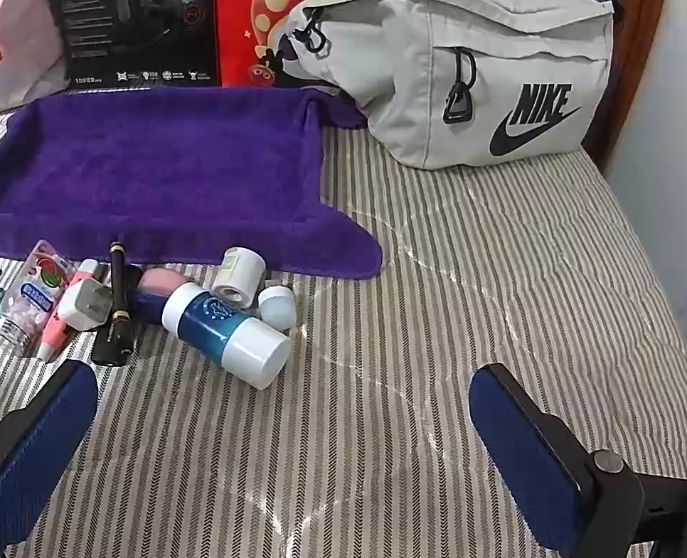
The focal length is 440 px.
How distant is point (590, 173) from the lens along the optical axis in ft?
1.49

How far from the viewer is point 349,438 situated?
242 mm

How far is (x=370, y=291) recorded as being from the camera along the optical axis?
1.026 ft

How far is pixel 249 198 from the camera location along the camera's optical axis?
35.4cm

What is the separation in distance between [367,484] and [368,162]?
0.962 ft

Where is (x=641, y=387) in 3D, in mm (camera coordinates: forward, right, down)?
(281, 238, 90)

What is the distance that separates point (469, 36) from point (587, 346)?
27.3 centimetres

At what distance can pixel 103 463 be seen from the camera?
0.21m

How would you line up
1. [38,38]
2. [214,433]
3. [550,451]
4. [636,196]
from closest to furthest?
[550,451] → [214,433] → [38,38] → [636,196]

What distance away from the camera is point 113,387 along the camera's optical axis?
0.783ft

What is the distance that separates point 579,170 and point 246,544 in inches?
19.52

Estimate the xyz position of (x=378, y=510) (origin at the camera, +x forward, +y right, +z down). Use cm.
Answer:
(21.6, 2.3, 12.7)

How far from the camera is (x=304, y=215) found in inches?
11.91

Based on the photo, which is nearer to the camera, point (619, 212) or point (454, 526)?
point (454, 526)

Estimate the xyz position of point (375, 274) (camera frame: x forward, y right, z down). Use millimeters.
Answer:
(315, 23, -3)

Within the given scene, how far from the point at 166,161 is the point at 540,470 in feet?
1.29

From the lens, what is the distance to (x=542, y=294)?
0.33 meters

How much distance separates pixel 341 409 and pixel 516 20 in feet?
1.28

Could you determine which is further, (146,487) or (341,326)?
(341,326)

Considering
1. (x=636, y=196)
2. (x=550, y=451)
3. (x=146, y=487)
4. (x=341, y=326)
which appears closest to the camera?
(x=550, y=451)

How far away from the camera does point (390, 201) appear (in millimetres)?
379

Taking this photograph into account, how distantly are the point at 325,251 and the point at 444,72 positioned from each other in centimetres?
18.7

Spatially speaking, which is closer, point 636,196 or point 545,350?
point 545,350
